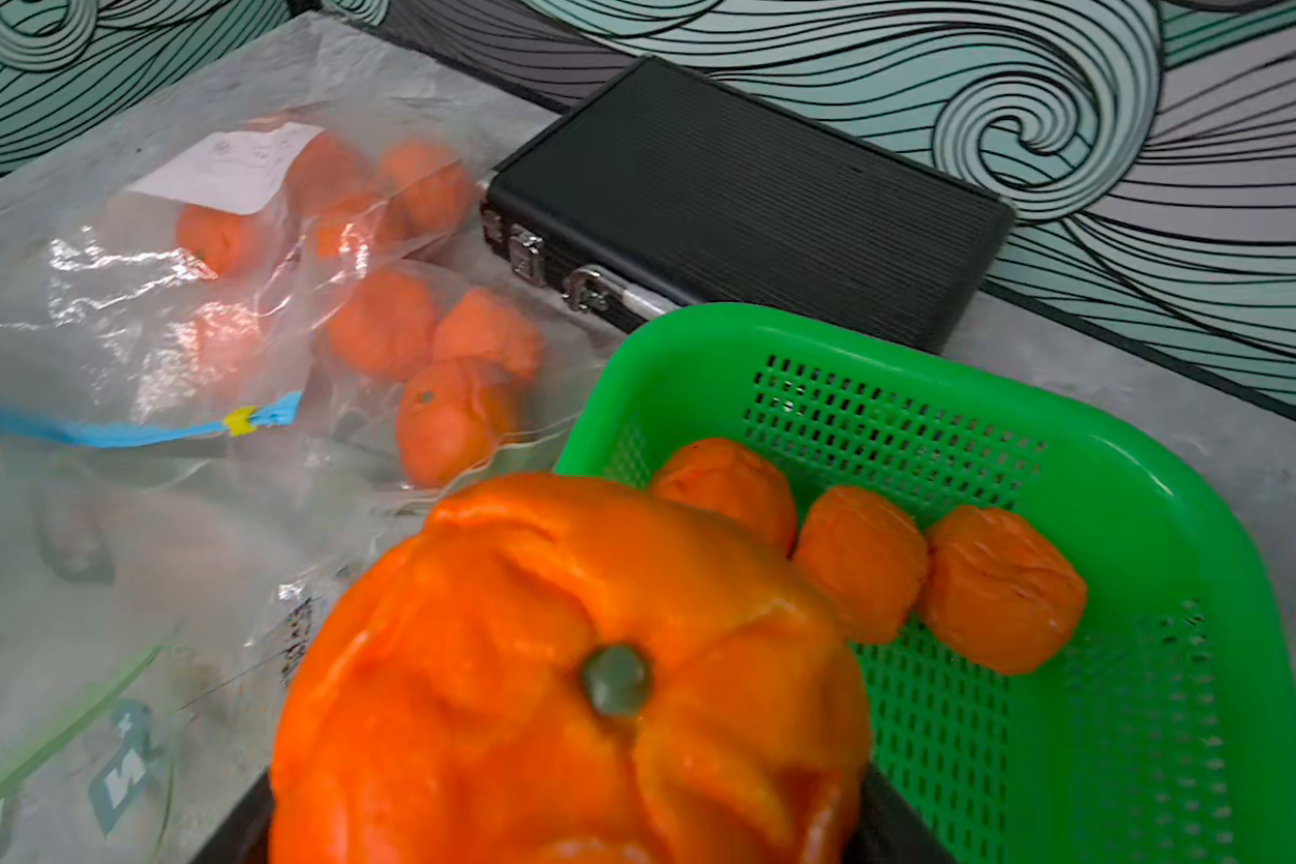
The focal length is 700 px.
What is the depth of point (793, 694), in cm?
7.2
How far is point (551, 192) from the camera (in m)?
0.466
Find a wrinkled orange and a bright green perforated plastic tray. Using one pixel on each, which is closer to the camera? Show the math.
Wrinkled orange: pixel (565, 753), depth: about 6.5 cm
Bright green perforated plastic tray: pixel (1155, 721), depth: about 26.7 cm
Compare the depths: 6.5 < 26.7
Answer: wrinkled orange
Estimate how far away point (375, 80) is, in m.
0.680
